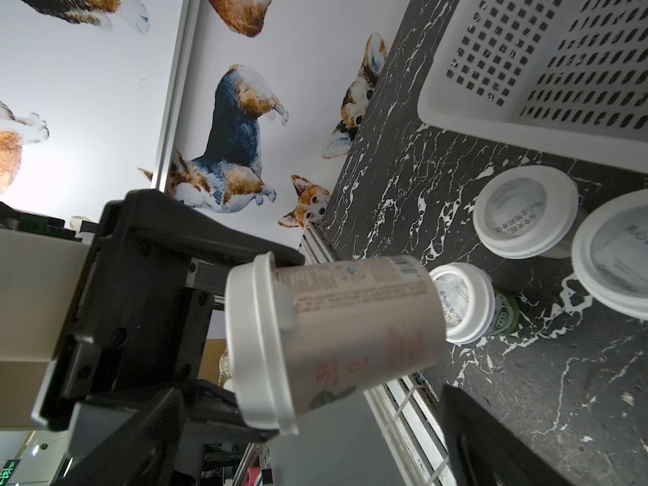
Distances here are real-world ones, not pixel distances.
d(the spot at pixel [444, 95], the spot at pixel [86, 171]) = 75.6cm
d(the spot at pixel [634, 95], the spot at pixel [431, 448]) = 37.7cm
d(the spot at pixel [376, 105], the spot at pixel [30, 170]) = 79.9cm
the spot at pixel [444, 95] z-depth = 30.9cm
the spot at pixel [376, 105] camera range = 64.3cm
